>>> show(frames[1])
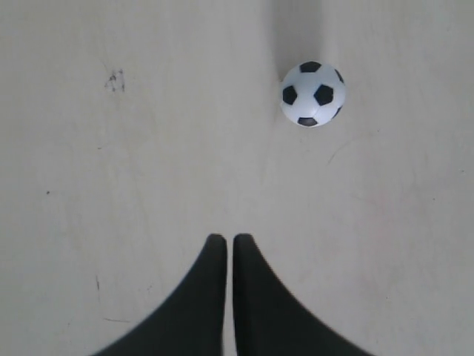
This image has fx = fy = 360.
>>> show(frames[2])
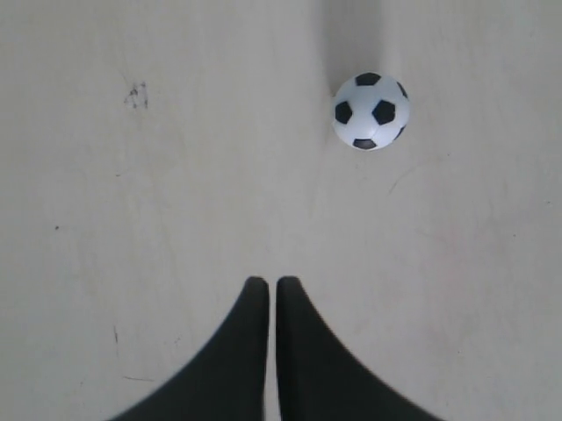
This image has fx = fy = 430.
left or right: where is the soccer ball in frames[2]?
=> Right.
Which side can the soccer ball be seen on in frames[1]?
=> Right.
